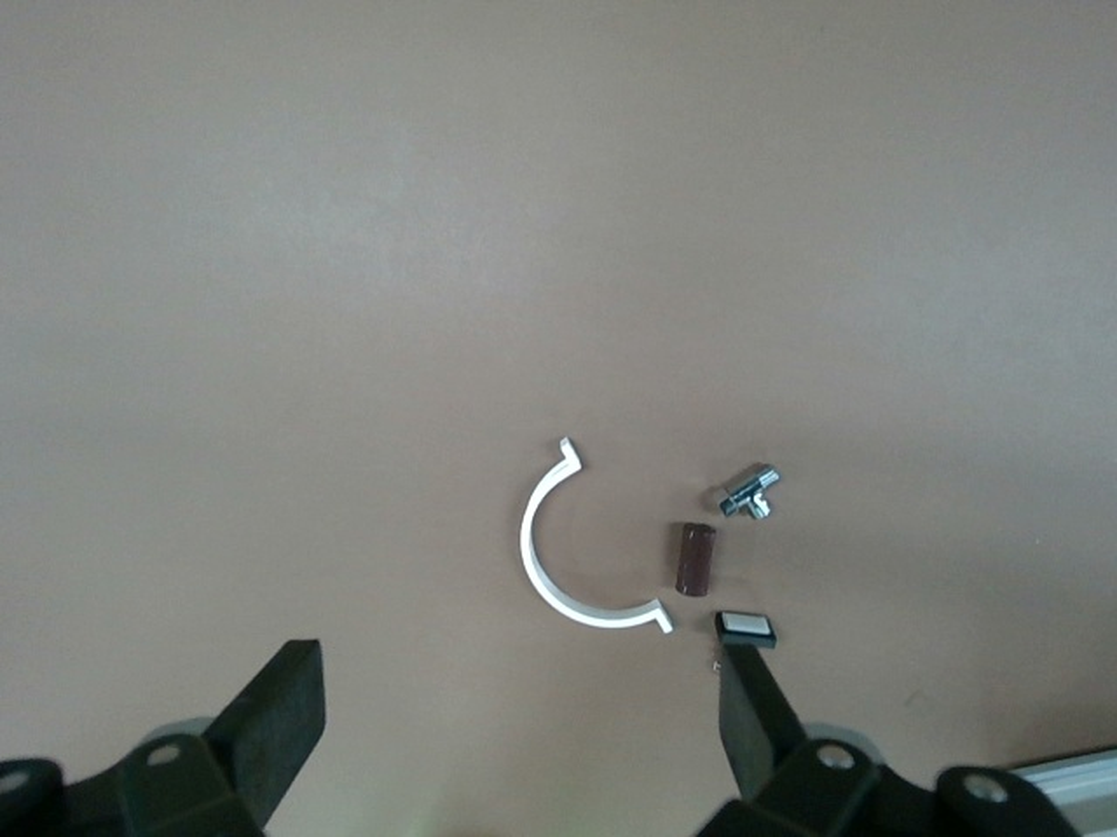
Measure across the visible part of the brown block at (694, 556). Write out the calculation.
True size ≈ 6.5 cm
Edges: (690, 595), (699, 524)
Apparent size = √((699 − 690)² + (595 − 524)²) = 72 px
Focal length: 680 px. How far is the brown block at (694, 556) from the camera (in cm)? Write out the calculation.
Distance from the camera = focal length × true size / apparent size = 680 × 6.5 / 72 = 61.4 cm
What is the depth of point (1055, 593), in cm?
61.4
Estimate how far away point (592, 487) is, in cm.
62.1
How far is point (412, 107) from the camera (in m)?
0.58
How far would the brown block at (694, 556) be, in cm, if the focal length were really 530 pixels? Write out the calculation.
Distance from the camera = focal length × true size / apparent size = 530 × 6.5 / 72 = 47.8 cm
